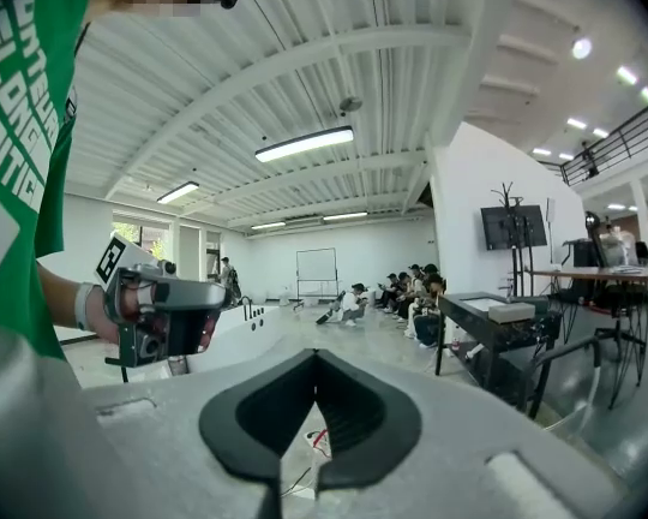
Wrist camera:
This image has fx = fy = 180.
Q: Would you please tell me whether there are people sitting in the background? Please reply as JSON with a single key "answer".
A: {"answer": "yes"}
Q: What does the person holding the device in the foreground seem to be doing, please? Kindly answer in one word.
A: Demonstrating
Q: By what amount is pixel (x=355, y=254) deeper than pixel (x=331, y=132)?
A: 3.24 m
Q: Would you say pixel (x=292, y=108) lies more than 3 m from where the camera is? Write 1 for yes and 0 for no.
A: 0
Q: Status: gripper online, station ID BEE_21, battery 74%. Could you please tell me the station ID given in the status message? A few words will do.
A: Station ID BEE_21
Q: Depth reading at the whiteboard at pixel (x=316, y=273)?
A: 4.91 m
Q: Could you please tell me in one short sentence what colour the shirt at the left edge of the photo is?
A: The shirt is green with white lettering.
